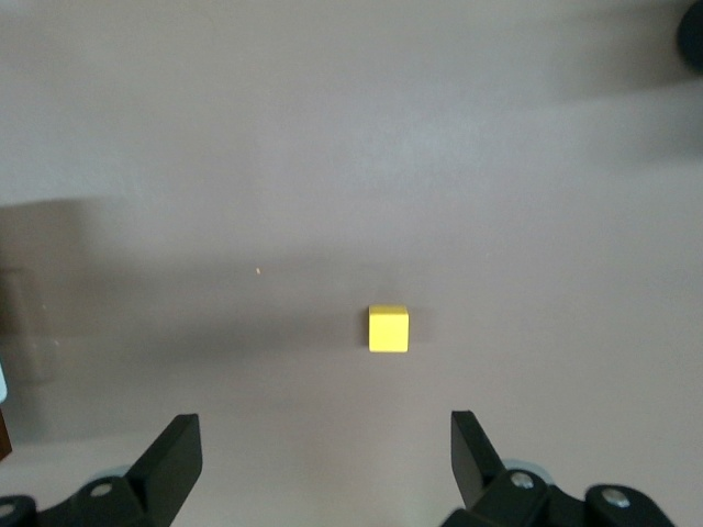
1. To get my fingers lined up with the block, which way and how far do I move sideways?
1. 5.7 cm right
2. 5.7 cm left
1
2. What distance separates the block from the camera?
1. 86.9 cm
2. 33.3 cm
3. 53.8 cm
3
